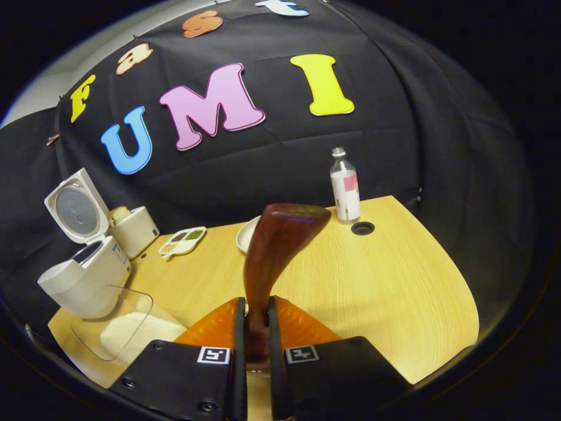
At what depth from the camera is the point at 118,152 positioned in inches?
22.97

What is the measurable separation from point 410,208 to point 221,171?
774 millimetres

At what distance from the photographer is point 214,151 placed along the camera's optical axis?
60.5 centimetres

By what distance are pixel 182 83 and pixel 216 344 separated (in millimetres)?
802

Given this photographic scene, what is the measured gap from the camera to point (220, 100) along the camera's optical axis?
0.512 metres

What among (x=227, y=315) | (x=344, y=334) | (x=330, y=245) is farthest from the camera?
(x=330, y=245)

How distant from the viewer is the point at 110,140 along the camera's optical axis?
54.6cm

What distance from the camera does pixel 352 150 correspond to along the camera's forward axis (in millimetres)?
570

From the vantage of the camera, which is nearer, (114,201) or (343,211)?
(343,211)

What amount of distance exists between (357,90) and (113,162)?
1.081 meters

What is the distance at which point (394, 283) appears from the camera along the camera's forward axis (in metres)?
0.235

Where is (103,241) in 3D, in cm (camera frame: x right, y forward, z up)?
(-52.2, 36.7, -10.6)

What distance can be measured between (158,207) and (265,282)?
2.740ft

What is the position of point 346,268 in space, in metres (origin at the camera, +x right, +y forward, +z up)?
(0.121, 0.307, -0.114)

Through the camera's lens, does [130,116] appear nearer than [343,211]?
No

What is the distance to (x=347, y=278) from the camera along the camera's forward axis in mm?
283

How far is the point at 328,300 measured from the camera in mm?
251

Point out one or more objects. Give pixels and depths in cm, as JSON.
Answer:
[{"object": "white plate", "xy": [245, 235], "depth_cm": 49.5}, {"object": "pale wooden table", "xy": [383, 280], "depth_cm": 25.0}, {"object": "bottle", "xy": [345, 187], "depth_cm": 38.9}, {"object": "wooden spoon", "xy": [277, 251], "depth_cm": 8.6}]
